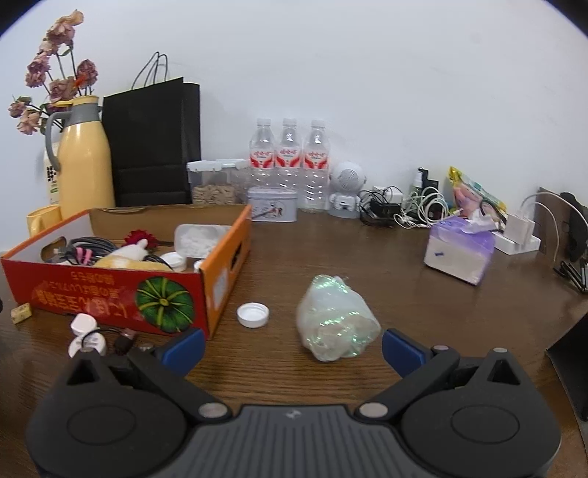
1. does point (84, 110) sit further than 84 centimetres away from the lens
No.
